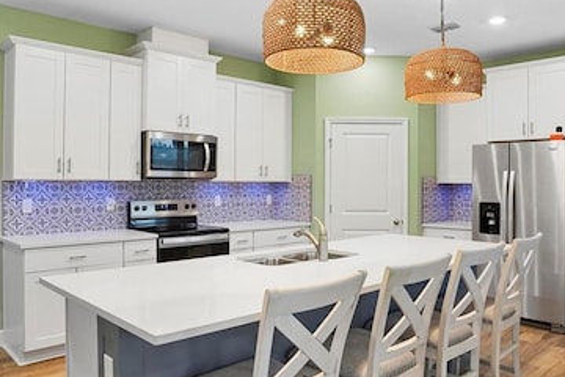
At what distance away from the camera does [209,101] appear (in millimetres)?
4879

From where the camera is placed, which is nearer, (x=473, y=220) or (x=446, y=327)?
(x=446, y=327)

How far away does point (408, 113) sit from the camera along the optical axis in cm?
546

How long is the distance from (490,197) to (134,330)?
4061 mm

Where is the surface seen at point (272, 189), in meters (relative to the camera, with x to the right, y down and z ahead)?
(-0.11, 0.01, 5.94)

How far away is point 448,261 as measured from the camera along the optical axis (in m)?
2.07

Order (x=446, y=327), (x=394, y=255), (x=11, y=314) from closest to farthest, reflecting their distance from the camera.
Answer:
(x=446, y=327) → (x=394, y=255) → (x=11, y=314)

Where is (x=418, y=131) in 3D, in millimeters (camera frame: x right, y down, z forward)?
(1475, -617, 5456)

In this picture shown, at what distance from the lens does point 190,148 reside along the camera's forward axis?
15.6 feet

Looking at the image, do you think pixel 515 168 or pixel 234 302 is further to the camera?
pixel 515 168

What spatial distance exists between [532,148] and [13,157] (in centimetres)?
430

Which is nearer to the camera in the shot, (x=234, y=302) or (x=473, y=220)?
(x=234, y=302)

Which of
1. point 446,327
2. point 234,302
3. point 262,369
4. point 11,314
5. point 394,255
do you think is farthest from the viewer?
point 11,314

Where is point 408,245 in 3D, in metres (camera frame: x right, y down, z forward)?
(0.84, 0.38, 3.32)

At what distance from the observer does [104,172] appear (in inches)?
169

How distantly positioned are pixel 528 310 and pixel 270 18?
12.6ft

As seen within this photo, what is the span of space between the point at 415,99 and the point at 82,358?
233cm

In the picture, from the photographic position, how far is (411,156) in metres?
5.44

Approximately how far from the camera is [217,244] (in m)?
4.59

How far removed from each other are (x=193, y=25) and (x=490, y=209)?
3.23 meters

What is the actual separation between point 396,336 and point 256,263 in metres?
1.04

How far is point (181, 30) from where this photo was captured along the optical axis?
4712 millimetres

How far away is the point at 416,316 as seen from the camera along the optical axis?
6.67ft
